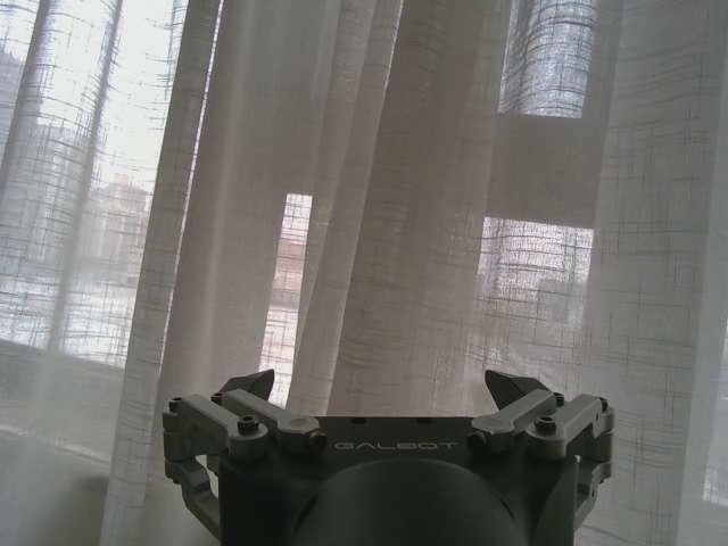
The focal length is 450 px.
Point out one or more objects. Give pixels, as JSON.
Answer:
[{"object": "window frame bars", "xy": [546, 154]}]

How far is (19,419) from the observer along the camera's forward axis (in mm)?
452

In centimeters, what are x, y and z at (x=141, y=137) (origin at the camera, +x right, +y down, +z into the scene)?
(-25.3, -16.5, 51.8)

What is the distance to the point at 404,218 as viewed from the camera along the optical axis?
0.38 m

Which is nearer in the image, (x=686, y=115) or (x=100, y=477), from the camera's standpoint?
(x=686, y=115)

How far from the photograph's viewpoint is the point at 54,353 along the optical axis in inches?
18.12

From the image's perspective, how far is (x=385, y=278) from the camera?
37.6cm

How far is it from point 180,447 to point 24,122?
1.569ft

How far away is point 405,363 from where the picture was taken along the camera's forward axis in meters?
0.37

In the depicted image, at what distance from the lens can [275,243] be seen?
0.47 metres

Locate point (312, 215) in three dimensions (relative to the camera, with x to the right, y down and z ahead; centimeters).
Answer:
(-4.6, -6.3, 45.2)

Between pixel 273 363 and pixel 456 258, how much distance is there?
0.22 m

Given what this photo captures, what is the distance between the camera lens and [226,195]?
1.482ft

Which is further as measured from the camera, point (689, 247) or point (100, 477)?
point (100, 477)

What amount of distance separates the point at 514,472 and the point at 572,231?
0.30 m

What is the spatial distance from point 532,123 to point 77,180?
45.7cm

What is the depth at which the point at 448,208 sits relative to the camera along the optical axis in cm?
38.5
